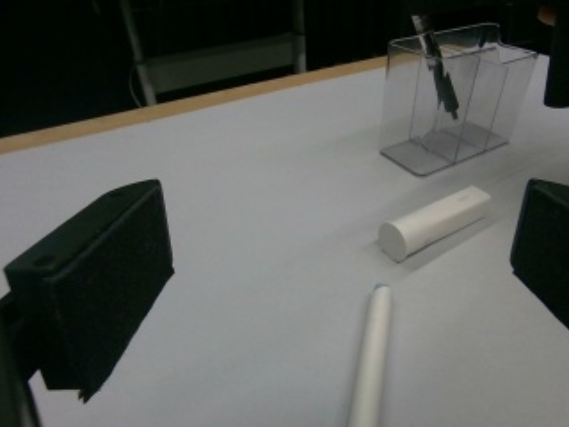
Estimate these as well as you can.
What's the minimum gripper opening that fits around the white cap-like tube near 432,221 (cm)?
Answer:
2.5
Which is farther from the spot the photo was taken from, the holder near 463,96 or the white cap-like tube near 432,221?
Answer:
holder
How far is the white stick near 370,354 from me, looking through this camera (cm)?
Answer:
19.3
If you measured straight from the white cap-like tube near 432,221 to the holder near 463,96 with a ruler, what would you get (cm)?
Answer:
12.0
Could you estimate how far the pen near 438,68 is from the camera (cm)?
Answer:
28.7
